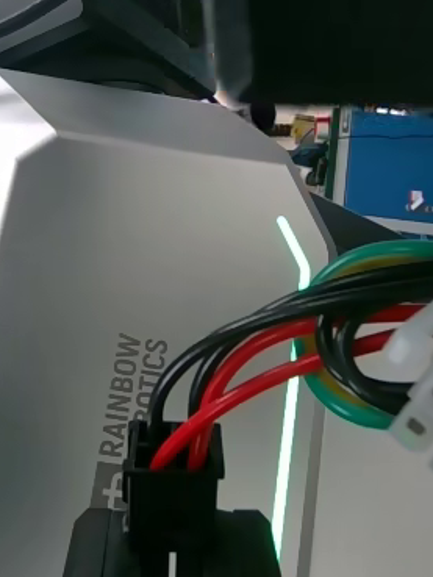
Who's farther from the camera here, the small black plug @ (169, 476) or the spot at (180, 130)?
the spot at (180, 130)
